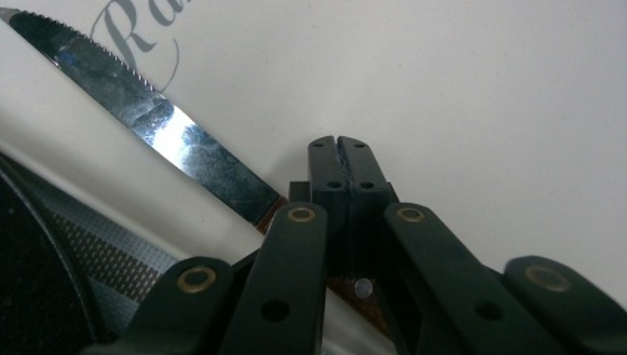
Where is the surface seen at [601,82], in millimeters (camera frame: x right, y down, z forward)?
(116, -39, 129)

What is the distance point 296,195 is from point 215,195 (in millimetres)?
34

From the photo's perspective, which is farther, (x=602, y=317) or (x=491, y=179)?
(x=491, y=179)

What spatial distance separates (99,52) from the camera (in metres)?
0.107

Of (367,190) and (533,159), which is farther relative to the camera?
(533,159)

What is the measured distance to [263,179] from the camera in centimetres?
11.0

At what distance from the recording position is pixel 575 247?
0.121 meters

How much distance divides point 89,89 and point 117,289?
0.066 m

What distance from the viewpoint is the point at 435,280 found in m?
0.055

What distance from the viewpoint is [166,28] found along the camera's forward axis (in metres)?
0.110

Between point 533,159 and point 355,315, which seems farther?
point 533,159

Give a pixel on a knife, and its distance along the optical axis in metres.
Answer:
(158, 126), 0.107 metres

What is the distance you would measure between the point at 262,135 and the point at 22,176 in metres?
0.066

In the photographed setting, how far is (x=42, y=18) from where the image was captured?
106 mm

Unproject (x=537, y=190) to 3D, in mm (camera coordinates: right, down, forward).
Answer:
(85, 5, 121)

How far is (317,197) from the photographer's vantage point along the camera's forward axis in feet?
0.263

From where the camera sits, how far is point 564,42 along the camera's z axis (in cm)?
12.9

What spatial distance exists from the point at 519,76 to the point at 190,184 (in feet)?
0.427
